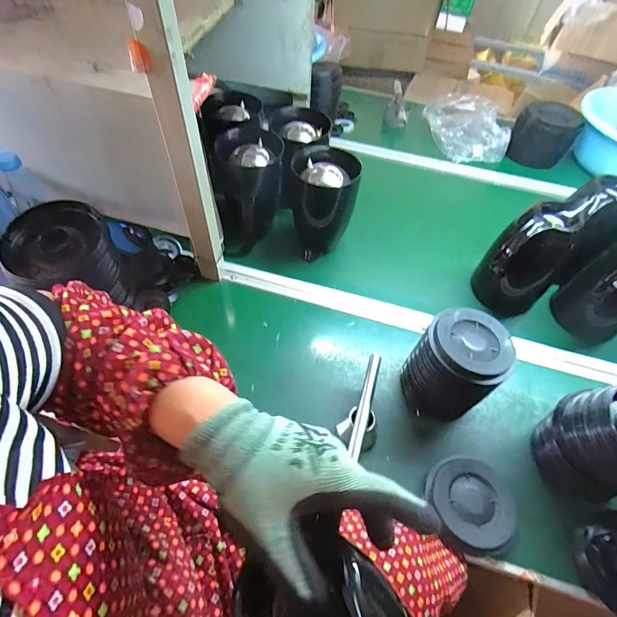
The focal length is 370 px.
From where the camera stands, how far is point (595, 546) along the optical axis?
0.498 meters

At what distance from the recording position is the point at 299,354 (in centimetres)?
66.1

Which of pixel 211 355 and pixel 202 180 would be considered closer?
pixel 211 355

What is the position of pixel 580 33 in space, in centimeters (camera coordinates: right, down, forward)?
(151.4, -153.3, 207.1)

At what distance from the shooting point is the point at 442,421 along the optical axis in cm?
60.0

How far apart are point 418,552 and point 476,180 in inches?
37.90

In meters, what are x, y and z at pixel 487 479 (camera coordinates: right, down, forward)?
(0.253, 0.241, 0.524)

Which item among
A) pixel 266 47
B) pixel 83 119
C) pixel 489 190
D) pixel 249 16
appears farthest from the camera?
pixel 489 190

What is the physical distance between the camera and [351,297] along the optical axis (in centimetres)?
74.3

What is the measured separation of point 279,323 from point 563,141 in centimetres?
94.8

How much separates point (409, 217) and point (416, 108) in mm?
323

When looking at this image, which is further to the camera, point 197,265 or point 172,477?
point 197,265

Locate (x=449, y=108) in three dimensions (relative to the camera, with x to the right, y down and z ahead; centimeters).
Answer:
(43.5, -61.6, 114.6)

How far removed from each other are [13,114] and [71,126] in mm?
99

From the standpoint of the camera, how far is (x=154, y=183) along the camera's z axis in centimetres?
71.8

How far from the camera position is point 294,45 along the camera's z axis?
3.083 feet

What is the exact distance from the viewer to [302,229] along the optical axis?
770 millimetres

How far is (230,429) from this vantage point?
239mm

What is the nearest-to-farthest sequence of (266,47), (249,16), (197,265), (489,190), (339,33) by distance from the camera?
(197,265) < (249,16) < (266,47) < (489,190) < (339,33)

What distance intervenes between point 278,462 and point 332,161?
61.7cm

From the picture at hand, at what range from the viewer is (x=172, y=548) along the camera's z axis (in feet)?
1.132

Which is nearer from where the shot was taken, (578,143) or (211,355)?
(211,355)

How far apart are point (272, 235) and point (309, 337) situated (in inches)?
10.76
